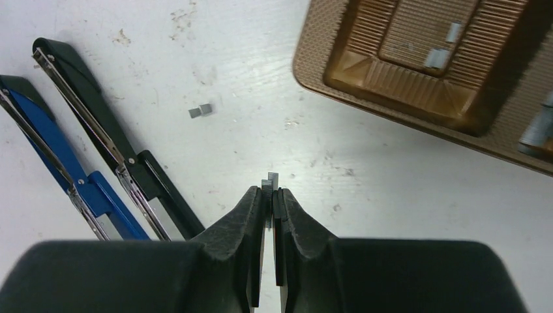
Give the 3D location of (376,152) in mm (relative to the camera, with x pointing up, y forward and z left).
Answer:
(2, 218, -79)

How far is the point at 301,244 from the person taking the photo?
0.236 ft

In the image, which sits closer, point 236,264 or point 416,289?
point 416,289

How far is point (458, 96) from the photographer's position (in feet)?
0.602

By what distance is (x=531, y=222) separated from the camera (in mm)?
197

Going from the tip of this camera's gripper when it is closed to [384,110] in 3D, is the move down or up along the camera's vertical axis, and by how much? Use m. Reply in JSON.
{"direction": "up", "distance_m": 0.045}

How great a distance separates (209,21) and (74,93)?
14.8cm

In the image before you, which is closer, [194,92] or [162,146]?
[194,92]

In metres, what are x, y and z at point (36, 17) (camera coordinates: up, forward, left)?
(0.142, 0.287, 0.243)

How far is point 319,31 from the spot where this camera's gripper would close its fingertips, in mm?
95

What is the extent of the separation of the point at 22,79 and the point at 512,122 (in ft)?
1.434

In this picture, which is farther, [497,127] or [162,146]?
[162,146]

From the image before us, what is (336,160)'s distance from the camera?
9.03 inches

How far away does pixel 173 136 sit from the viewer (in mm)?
273

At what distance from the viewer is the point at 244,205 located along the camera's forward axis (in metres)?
0.111

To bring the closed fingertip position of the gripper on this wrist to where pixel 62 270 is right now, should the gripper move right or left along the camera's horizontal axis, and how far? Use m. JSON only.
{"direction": "left", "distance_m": 0.020}

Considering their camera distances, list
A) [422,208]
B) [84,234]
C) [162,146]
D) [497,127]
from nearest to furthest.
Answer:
[497,127] → [422,208] → [162,146] → [84,234]

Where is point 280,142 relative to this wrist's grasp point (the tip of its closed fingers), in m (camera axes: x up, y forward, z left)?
(0.030, 0.091, -0.008)

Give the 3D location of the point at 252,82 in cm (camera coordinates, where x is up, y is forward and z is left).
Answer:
(6.1, 23.4, 1.8)

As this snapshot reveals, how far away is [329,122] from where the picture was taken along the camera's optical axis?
223 millimetres

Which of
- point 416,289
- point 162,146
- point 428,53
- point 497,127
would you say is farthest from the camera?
point 162,146

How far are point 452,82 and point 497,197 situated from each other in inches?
3.55

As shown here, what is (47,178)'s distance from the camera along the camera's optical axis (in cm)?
35.2

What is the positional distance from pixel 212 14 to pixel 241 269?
0.725 feet

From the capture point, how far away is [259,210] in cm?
11.6

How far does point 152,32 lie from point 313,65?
166 millimetres

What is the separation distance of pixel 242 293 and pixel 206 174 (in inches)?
8.39
